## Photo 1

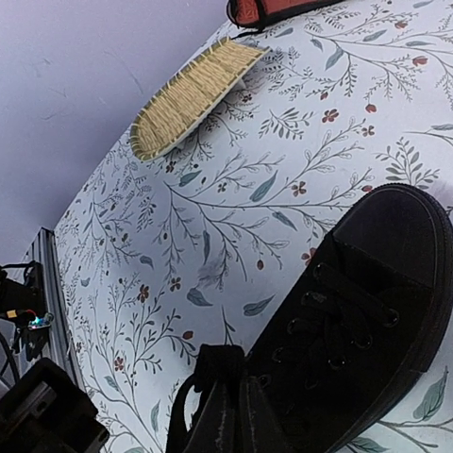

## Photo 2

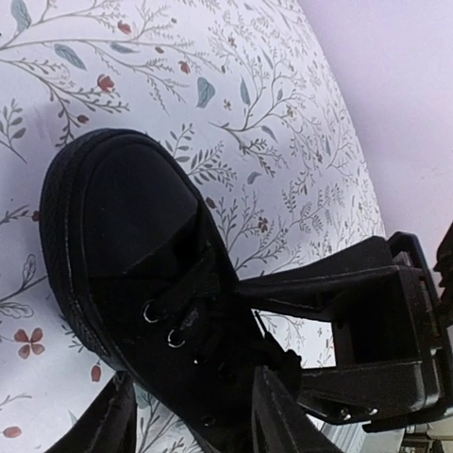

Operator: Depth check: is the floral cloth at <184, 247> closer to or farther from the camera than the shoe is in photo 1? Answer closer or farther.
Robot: Farther.
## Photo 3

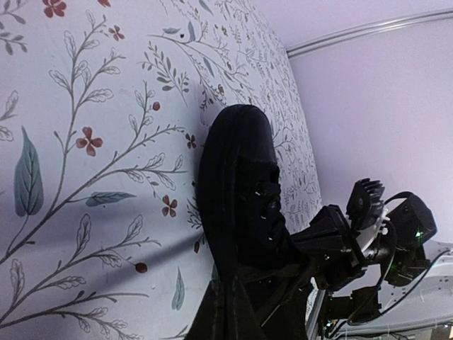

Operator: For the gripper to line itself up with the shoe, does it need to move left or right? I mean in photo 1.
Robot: Right.
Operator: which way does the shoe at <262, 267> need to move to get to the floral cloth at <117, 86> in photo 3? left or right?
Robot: Left.
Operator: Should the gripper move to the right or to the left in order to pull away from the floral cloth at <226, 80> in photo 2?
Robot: Left.
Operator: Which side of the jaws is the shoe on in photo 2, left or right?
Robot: Left.
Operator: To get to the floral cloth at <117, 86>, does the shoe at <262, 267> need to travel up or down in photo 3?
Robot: Up.
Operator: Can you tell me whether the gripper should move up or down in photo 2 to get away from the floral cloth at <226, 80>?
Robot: Down.
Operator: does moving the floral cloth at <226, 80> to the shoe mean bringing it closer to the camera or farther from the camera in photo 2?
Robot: Closer.
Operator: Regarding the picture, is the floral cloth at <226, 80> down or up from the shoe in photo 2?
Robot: Up.
